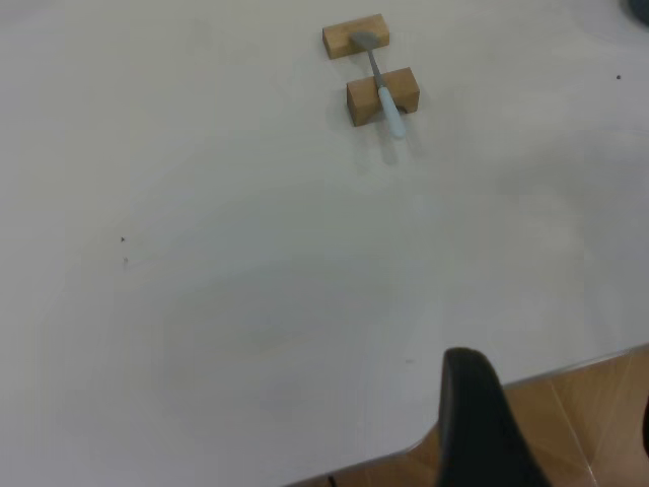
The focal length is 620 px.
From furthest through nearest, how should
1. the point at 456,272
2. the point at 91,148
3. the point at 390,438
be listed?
1. the point at 91,148
2. the point at 456,272
3. the point at 390,438

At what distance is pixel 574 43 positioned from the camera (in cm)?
61.3

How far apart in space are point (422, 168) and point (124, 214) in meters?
0.27

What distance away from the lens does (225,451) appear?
45.4 centimetres

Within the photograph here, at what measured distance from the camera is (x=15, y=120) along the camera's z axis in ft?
1.97

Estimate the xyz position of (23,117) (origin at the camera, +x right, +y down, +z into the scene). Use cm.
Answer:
(-29.4, -12.8, 60.0)

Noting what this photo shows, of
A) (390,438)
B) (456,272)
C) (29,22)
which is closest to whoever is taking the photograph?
(390,438)

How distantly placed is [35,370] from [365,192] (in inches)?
11.94

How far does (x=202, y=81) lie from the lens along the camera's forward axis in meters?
0.61

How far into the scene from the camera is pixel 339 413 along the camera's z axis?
0.46 metres

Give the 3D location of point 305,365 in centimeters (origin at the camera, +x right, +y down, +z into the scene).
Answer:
(-2.0, 8.9, 47.9)

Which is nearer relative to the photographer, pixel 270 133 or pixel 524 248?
pixel 524 248

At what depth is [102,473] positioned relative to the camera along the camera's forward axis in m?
0.45

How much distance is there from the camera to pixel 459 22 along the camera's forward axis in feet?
2.07

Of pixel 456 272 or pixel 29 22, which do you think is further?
pixel 29 22

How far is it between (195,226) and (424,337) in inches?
8.54

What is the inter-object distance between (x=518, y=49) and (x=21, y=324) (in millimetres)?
514

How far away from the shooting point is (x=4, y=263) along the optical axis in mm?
531

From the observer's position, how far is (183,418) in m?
0.47

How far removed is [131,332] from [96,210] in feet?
0.40

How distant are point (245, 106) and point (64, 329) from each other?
25.9 cm

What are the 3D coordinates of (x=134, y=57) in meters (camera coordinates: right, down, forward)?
(-0.198, -0.195, 0.629)

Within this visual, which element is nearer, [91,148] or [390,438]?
[390,438]
